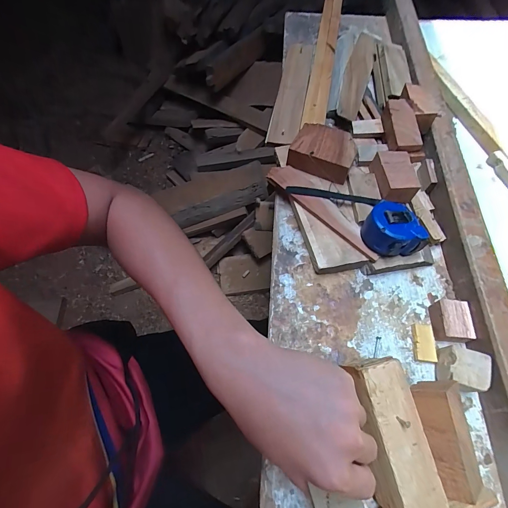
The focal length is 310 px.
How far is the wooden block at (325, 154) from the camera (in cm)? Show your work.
Endpoints: (293, 139), (353, 162)
Physical size ≈ 9.4 cm
Apparent size = √((353 − 293)² + (162 − 139)²) = 64 px
Depth = focal length × physical size ÷ apparent size = 310 × 9.4 ÷ 64 = 45.5 cm
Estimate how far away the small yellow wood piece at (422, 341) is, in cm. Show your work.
Endpoints: (421, 323), (426, 362)
Physical size ≈ 4.6 cm
Apparent size = √((426 − 421)² + (362 − 323)²) = 39 px
Depth = focal length × physical size ÷ apparent size = 310 × 4.6 ÷ 39 = 36.6 cm
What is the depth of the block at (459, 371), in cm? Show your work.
Endpoints: (435, 367), (492, 367)
Physical size ≈ 6.1 cm
Apparent size = 492 − 435 = 57 px
Depth = focal length × physical size ÷ apparent size = 310 × 6.1 ÷ 57 = 33.2 cm
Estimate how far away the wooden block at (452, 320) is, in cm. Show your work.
Endpoints: (430, 320), (472, 320)
Physical size ≈ 5.0 cm
Apparent size = 472 − 430 = 42 px
Depth = focal length × physical size ÷ apparent size = 310 × 5.0 ÷ 42 = 36.9 cm
